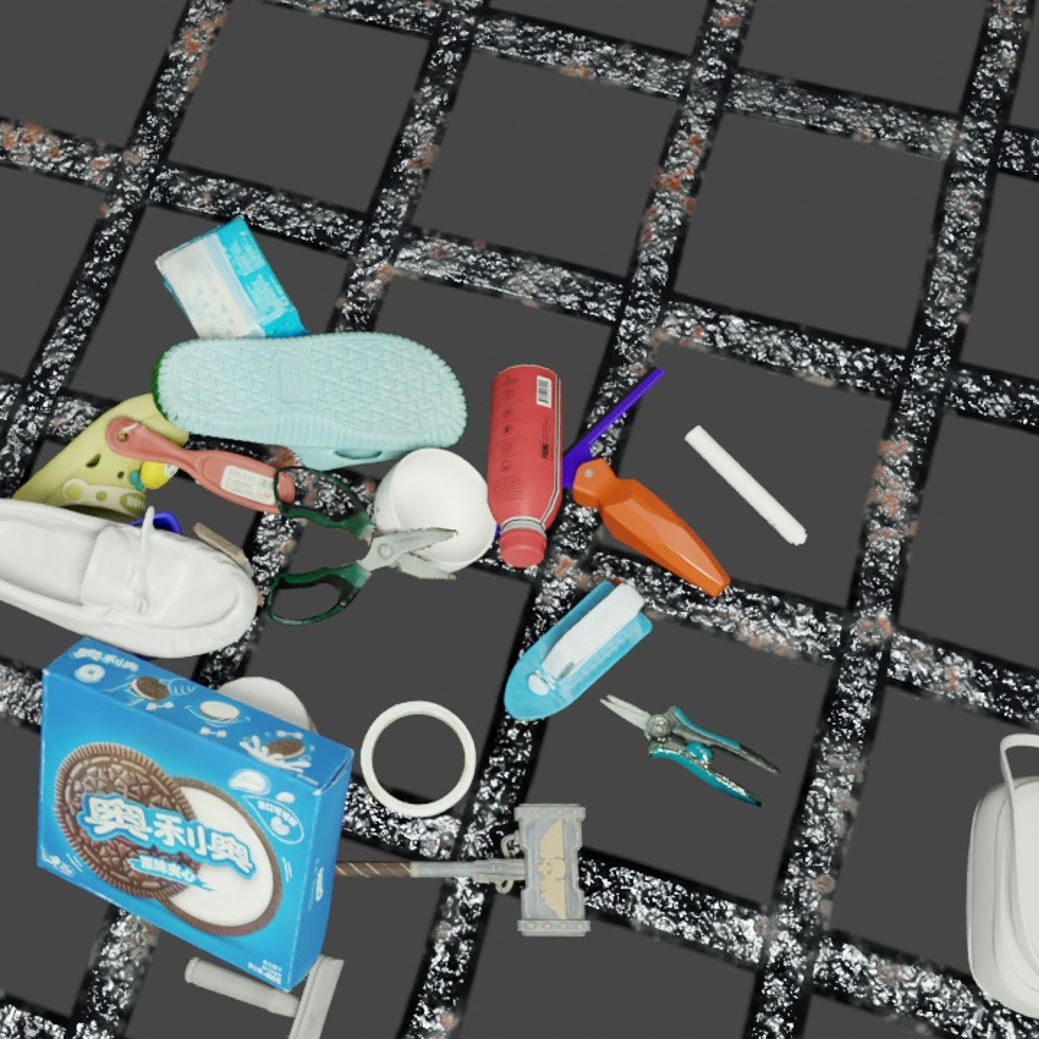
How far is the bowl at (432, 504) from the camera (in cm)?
111.1
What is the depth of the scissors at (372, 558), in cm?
108.1
